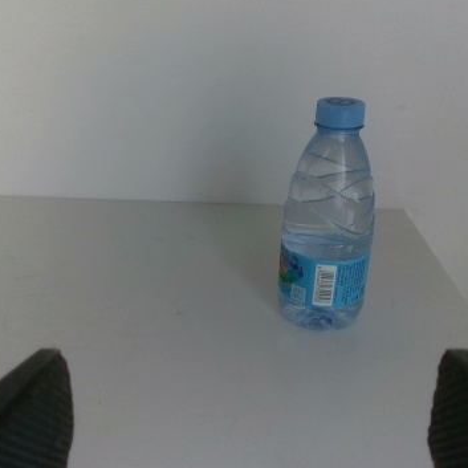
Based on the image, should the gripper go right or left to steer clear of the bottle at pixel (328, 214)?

left

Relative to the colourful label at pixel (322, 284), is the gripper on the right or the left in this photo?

left

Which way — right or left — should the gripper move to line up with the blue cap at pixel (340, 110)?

right

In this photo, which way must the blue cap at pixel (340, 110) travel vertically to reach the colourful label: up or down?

down

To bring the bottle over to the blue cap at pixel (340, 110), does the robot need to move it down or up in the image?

up

